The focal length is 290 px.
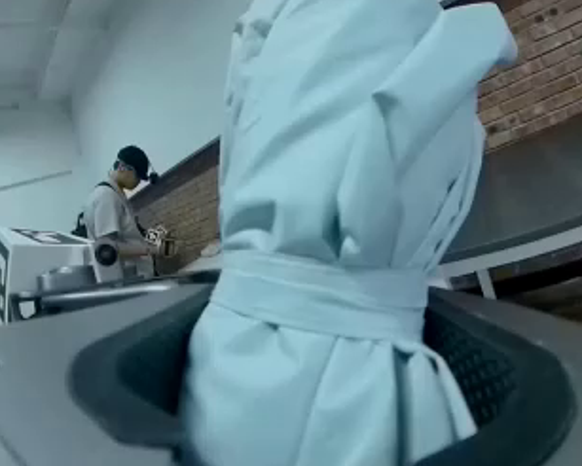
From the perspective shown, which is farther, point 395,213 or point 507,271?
point 507,271

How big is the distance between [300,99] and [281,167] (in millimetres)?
20

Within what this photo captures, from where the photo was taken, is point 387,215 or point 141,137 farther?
point 141,137

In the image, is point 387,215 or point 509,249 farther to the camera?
point 509,249

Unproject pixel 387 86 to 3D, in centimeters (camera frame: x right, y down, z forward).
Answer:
(2.5, -3.7, 6.4)

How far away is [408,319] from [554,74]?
4.630 feet

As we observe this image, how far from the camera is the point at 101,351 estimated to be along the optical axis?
0.05 m

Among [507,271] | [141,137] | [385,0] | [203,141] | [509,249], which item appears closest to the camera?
[385,0]

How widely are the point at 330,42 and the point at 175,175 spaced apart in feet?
8.68

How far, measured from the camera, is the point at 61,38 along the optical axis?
2.06 meters

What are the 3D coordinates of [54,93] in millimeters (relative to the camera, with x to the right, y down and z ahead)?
(-3249, -1621, 2946)

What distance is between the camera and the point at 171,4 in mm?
1530

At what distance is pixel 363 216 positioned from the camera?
2.65 inches

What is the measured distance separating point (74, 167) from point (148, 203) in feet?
4.99

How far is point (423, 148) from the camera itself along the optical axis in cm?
7.0

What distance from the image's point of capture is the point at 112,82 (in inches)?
91.37

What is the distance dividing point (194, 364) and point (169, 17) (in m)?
2.32

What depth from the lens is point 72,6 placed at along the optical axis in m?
1.73

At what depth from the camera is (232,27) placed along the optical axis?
1.36 metres

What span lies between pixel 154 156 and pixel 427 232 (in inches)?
103.30

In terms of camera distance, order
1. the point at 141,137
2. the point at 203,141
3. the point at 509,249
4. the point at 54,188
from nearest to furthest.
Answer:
the point at 509,249, the point at 203,141, the point at 141,137, the point at 54,188

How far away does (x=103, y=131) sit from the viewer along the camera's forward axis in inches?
108.66

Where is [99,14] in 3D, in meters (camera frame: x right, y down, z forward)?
(-1.959, -1.970, 1.972)
